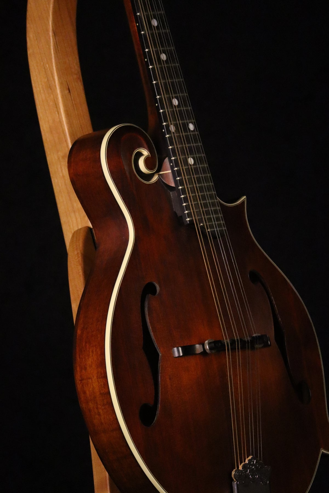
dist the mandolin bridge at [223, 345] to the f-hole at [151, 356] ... 71 millimeters.
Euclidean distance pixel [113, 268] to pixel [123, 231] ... 40 millimeters.
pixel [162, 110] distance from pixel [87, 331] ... 230 millimeters.
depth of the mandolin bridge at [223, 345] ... 720 millimeters.
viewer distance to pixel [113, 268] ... 694 millimeters.
